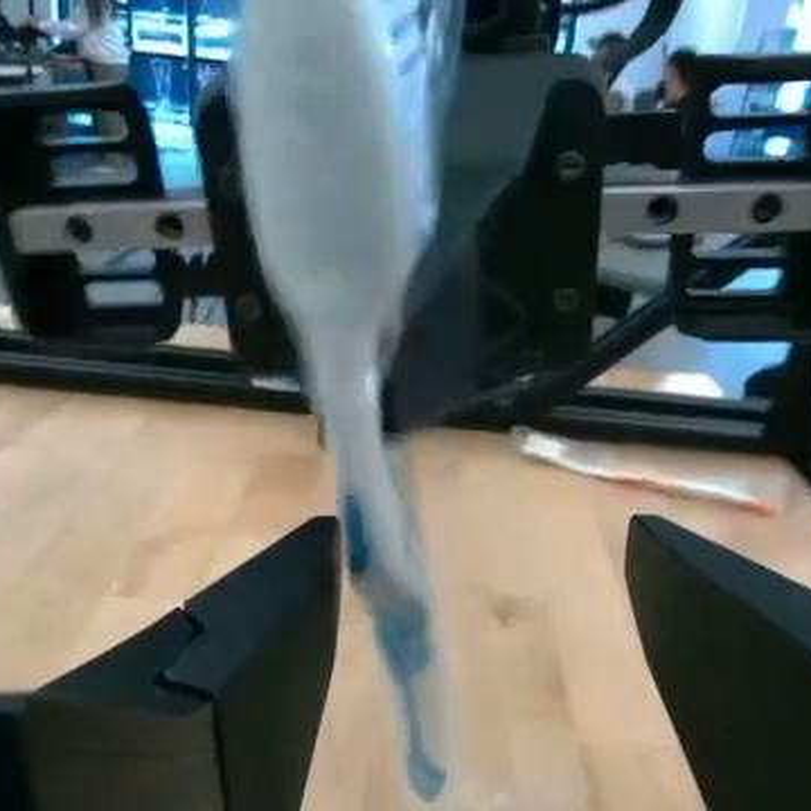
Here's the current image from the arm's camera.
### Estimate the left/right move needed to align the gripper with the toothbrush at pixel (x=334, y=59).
1.8 cm to the left.

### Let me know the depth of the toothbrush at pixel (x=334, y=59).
7.3 cm.

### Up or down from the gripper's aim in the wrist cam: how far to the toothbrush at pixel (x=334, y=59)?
6.4 cm up.

